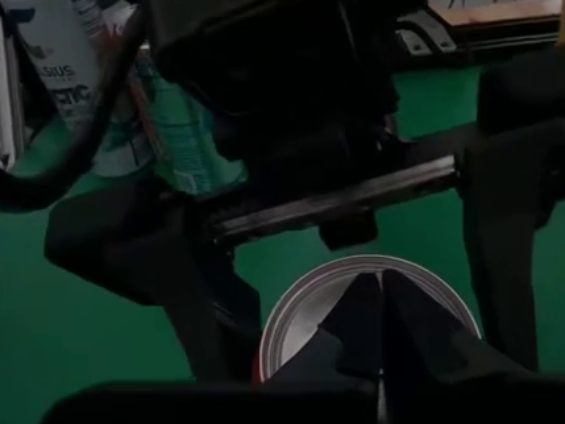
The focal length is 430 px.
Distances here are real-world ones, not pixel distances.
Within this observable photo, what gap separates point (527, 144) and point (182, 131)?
0.773 ft

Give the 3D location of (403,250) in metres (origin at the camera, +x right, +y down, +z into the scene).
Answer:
(0.081, 0.026, 0.276)

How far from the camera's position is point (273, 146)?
5.24 inches

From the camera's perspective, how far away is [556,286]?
236 mm

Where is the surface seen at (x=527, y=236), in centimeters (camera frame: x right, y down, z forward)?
(6.7, 0.7, 10.9)

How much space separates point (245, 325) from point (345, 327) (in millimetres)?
88

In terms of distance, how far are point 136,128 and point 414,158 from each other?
29.4 centimetres

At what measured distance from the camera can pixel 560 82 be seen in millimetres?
105

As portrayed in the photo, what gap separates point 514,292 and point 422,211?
0.199 meters

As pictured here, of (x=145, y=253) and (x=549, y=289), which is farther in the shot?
(x=549, y=289)

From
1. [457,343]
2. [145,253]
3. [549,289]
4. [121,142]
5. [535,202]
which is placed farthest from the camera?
[121,142]

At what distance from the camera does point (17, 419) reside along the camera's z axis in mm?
240

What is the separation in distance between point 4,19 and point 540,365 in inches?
21.00

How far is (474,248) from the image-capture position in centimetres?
11.4

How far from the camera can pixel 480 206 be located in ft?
0.368

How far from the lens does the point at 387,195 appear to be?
0.449 ft

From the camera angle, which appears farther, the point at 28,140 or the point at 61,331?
the point at 28,140

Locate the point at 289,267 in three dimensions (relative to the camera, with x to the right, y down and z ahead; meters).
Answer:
(0.005, 0.037, 0.284)

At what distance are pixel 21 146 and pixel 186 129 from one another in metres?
0.246

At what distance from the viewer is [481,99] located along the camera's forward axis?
117 millimetres

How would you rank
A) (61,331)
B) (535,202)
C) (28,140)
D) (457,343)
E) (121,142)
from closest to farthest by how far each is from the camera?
(457,343)
(535,202)
(61,331)
(121,142)
(28,140)

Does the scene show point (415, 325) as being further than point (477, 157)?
No

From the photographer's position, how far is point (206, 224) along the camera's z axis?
0.151 metres
